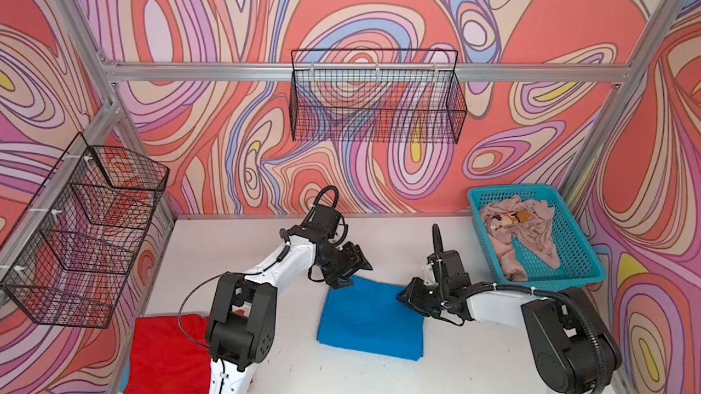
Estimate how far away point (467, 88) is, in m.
1.00
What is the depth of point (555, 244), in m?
1.13
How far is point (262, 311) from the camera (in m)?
0.60
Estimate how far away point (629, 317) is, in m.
0.95
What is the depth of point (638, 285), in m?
0.93
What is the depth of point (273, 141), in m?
1.09
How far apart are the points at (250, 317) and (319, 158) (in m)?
0.64
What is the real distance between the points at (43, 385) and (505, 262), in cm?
101.6
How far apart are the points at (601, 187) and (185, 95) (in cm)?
109.6
